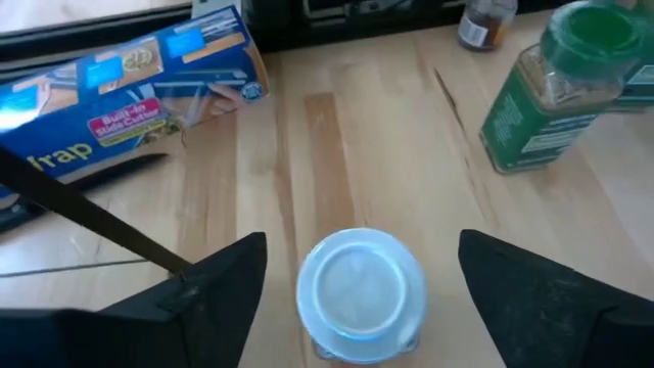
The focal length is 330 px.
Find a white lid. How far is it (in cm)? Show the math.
Position in the image: (360, 291)
Endpoints: (296, 295), (426, 295)
Size in pixels = 426 - 296 = 130 px
Real size ≈ 4.5 cm
Depth = focal length × real size / size in pixels = 330 × 4.5 / 130 = 11.4 cm
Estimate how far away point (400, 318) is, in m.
0.11
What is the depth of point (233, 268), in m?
0.08
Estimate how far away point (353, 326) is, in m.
0.11
